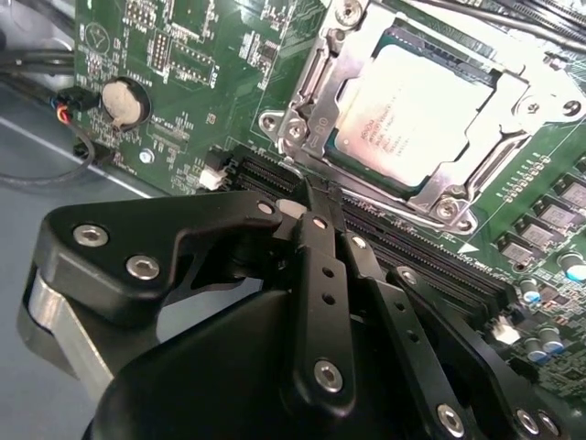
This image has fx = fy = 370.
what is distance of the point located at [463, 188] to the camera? Roughly 14.1 centimetres
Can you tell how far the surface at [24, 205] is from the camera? Roughly 15.7 centimetres
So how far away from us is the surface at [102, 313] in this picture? Roughly 6.8 centimetres
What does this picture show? It shows a black robotic hand working over a green computer motherboard with a processor in its socket.
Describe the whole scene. A black robotic hand with jointed fingers and silver screws reaches over a green computer circuit board. A processor sits in a metal socket frame near the top, with long black slots running beside it. A round coin-type battery and some cables are on the left, next to a grey surface.
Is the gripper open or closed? The gripper looks mostly closed, with its fingertips brought together.
